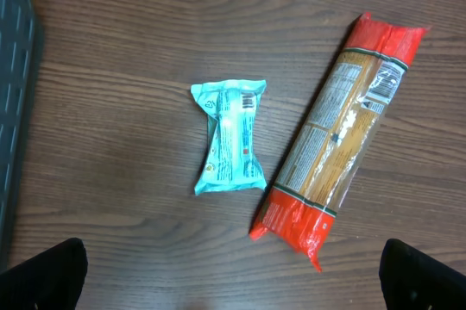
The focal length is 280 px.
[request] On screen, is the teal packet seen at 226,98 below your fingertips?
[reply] No.
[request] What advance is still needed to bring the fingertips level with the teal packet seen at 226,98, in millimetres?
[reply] Something like 229 mm.
